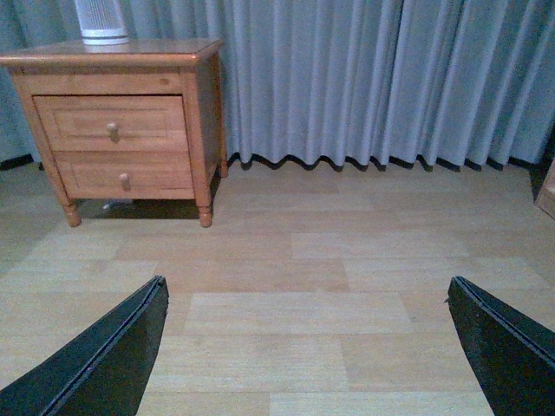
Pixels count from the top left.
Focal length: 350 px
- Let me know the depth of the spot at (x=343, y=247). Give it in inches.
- 40.0 inches
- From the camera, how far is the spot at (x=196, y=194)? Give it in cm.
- 99.0 centimetres
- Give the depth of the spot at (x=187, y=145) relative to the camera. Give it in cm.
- 91.1 centimetres
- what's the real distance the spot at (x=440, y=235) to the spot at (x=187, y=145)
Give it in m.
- 0.796 metres
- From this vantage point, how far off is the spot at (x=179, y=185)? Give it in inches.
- 38.4 inches
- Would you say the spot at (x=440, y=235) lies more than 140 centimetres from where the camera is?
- No
